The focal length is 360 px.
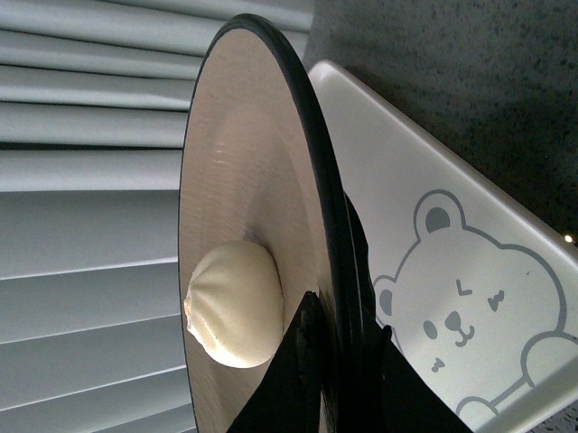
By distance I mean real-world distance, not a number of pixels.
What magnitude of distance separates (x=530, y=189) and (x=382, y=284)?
0.107 m

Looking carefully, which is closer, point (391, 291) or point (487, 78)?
point (487, 78)

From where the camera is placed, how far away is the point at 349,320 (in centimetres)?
7.2

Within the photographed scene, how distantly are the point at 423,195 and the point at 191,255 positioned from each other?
0.159m

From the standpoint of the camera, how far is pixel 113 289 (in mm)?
466

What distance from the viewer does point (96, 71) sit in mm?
282

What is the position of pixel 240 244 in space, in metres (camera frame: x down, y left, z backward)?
(0.011, 0.022, -0.165)

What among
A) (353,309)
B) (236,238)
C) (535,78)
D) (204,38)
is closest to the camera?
(353,309)

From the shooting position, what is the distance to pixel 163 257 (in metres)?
0.422

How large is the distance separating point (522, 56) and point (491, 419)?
15.8 cm

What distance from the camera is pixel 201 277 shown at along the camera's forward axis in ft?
0.507

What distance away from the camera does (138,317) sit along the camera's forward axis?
486 mm

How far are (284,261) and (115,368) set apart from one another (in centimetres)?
53.2

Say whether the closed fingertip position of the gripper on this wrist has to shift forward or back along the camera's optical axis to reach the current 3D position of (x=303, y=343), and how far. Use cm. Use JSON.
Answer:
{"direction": "back", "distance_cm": 2.6}

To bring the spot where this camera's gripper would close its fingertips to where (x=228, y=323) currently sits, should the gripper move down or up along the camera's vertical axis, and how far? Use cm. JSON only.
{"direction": "down", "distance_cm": 1.9}

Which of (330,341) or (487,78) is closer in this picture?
(330,341)

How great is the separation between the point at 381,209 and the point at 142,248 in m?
0.292

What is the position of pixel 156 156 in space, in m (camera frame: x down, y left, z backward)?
(-0.062, 0.128, -0.344)

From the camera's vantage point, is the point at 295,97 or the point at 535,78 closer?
the point at 295,97

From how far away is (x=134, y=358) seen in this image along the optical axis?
570 mm

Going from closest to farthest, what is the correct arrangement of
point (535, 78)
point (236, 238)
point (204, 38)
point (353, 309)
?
point (353, 309)
point (535, 78)
point (236, 238)
point (204, 38)

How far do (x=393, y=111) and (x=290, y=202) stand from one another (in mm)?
108

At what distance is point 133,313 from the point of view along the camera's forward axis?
482 mm

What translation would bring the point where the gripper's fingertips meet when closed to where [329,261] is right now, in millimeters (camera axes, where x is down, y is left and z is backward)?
(-14, 0, 27)

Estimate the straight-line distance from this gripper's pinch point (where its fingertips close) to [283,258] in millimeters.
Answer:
57

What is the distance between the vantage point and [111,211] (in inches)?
15.49

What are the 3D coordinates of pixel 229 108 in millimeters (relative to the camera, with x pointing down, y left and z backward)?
(-53, 28, -168)
